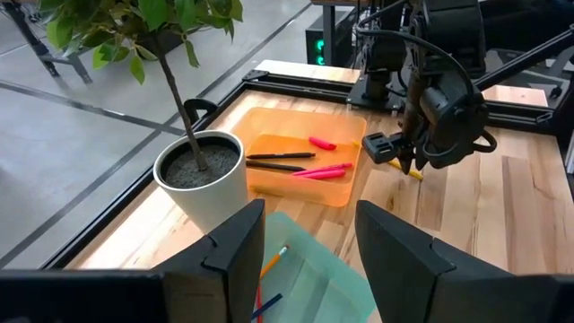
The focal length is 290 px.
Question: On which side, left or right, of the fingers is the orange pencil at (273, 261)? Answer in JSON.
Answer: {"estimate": "left"}

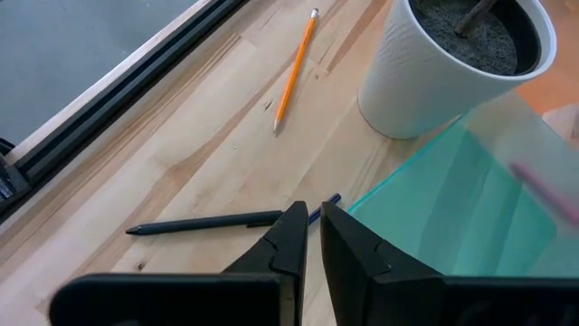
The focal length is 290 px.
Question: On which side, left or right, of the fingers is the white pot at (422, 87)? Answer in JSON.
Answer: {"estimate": "right"}

